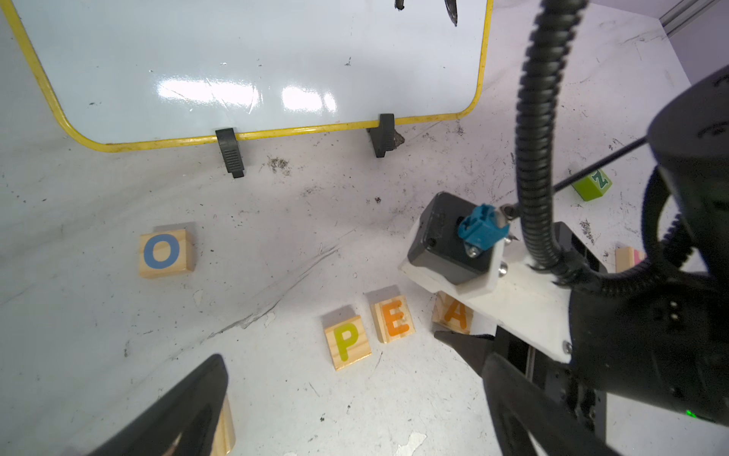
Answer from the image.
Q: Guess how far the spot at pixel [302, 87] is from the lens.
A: 213 mm.
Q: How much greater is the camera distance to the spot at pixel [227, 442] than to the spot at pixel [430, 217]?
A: 46 mm.
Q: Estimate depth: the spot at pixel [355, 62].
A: 218 mm.
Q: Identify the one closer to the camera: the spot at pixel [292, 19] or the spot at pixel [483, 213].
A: The spot at pixel [483, 213].
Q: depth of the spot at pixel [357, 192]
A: 251 mm.
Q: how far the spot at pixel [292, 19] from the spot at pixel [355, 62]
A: 56 mm.
